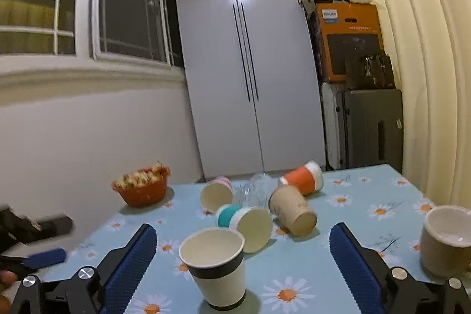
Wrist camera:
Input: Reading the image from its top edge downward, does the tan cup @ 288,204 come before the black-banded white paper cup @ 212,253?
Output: yes
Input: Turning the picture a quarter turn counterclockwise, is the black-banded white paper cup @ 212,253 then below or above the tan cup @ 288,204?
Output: below
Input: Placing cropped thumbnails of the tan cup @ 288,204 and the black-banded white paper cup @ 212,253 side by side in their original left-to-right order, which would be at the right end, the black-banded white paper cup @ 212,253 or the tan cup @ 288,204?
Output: the tan cup
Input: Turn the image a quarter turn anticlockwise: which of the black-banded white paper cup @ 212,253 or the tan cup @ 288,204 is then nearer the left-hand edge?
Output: the tan cup
